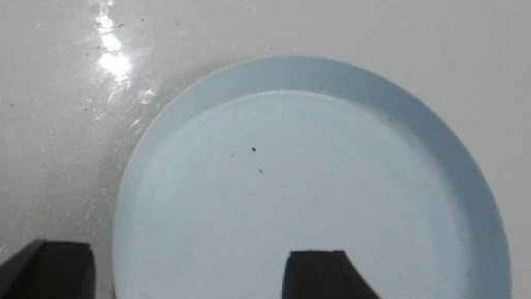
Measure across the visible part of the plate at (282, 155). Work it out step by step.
Actual size: about 19.0 cm
Edges: (116, 292), (488, 190)
Apparent size = sqrt((488 - 116)^2 + (292 - 190)^2) = 386 px
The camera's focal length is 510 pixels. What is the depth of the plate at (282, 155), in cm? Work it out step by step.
Distance = focal length * actual size / apparent size = 510 * 19.0 / 386 = 25.1 cm
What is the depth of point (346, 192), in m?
0.264
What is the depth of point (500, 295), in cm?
24.4
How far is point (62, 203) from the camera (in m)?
0.242
